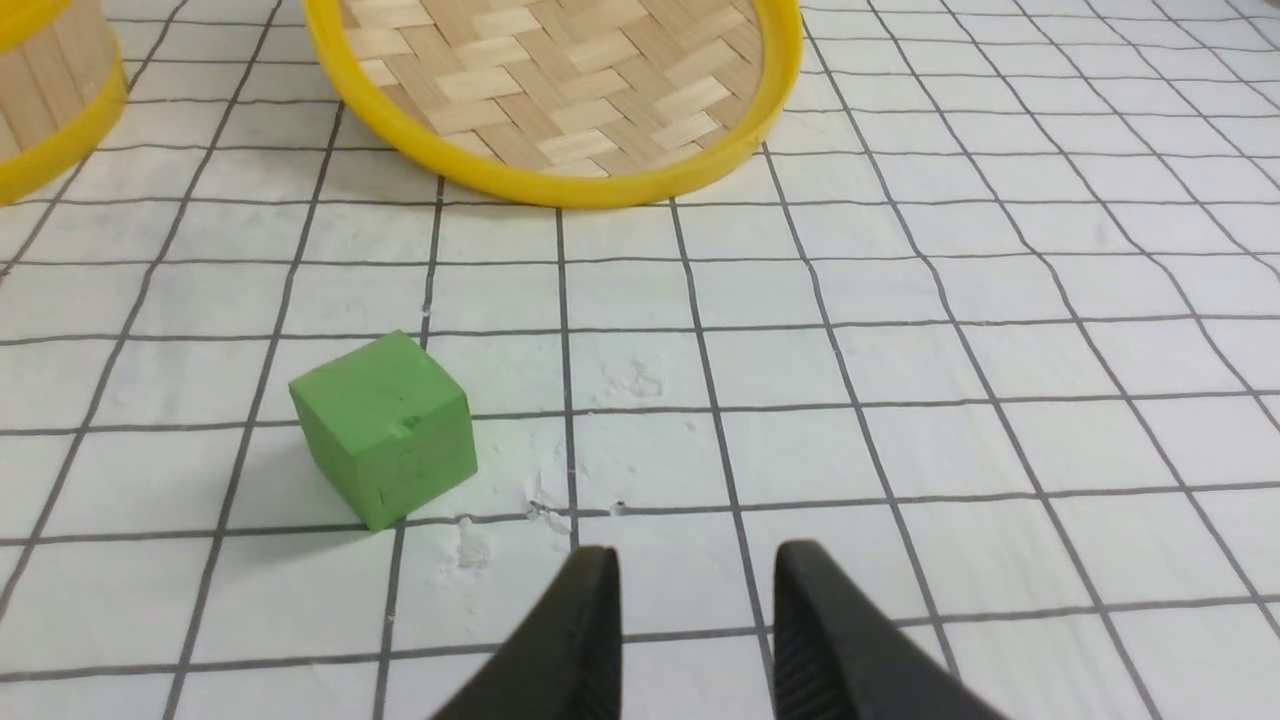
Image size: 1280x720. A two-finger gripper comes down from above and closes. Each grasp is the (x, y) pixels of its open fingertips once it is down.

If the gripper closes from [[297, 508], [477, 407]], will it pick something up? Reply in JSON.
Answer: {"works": true}

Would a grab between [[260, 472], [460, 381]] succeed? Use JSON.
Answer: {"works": true}

